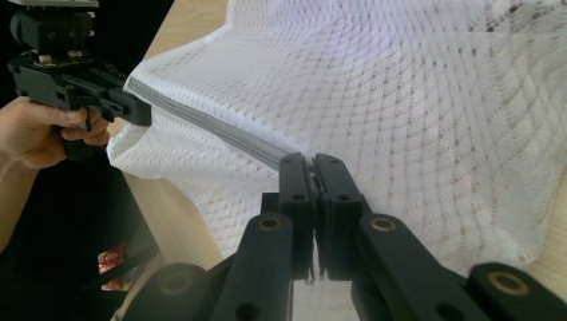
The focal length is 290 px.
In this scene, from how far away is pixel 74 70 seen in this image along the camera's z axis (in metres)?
0.238

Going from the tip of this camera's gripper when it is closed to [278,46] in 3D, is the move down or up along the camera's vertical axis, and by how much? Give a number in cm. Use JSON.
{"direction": "up", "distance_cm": 9.4}

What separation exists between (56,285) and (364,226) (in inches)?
21.44

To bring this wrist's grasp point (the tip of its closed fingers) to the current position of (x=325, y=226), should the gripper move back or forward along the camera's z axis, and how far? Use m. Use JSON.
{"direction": "back", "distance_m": 0.033}

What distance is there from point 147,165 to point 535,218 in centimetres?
22.2

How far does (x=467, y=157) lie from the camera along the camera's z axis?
0.125m

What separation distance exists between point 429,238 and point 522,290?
48 mm

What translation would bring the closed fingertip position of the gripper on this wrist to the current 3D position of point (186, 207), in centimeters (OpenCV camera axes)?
(-9.6, 3.7, 15.0)

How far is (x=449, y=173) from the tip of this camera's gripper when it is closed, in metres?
0.066

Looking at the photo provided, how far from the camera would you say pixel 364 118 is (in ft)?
0.480

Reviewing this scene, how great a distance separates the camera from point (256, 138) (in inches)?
5.71

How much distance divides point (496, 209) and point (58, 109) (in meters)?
0.287

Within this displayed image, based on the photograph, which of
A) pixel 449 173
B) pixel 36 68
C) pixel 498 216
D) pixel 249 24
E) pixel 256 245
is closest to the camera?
pixel 256 245

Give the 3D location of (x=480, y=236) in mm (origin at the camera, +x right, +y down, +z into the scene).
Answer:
(63, 24, 92)

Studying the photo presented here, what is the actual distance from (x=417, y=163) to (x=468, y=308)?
0.080 m

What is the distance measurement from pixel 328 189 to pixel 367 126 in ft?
0.237

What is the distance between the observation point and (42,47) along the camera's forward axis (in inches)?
8.50

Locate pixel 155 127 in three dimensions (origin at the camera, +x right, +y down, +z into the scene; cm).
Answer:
(-9.8, -2.5, 22.3)

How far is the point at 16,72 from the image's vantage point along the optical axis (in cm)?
21.5

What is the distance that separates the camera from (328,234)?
78mm

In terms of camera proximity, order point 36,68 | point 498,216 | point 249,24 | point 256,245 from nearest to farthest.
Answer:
point 256,245 → point 498,216 → point 36,68 → point 249,24

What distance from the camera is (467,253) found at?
0.305 feet

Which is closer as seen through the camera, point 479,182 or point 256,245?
point 256,245

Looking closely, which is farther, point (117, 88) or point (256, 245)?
point (117, 88)

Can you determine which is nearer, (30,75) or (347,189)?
(347,189)

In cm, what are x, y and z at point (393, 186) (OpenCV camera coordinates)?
(4.4, 1.1, 11.5)

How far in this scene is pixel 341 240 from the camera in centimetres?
7.7
